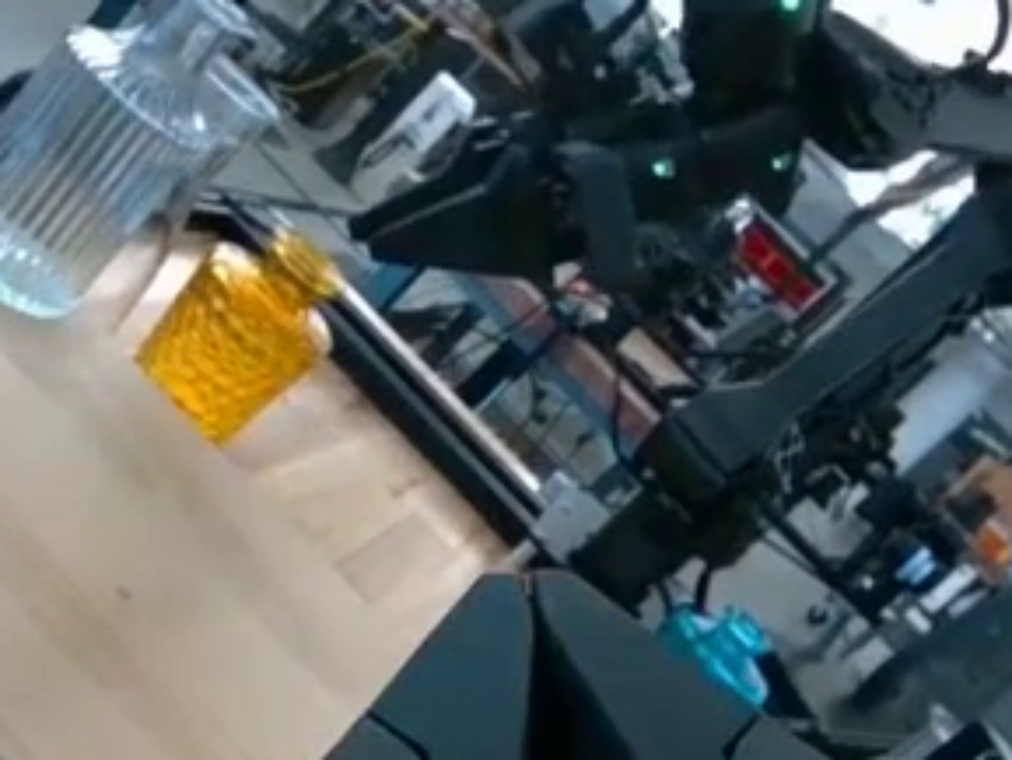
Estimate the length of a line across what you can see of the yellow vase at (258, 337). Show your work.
Real size ~ 6.6 cm
Edge pixels: (195, 274), (297, 376)
Size in the image = sqrt((297 - 195)**2 + (376 - 274)**2) = 144 px
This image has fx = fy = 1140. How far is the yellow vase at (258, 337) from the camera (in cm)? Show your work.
Depth = focal length * real size / size in the image = 1140 * 6.6 / 144 = 52.2 cm
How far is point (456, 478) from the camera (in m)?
0.794
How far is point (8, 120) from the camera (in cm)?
39.1
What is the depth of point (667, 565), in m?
0.750
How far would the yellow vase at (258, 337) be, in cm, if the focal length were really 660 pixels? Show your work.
Depth = focal length * real size / size in the image = 660 * 6.6 / 144 = 30.2 cm
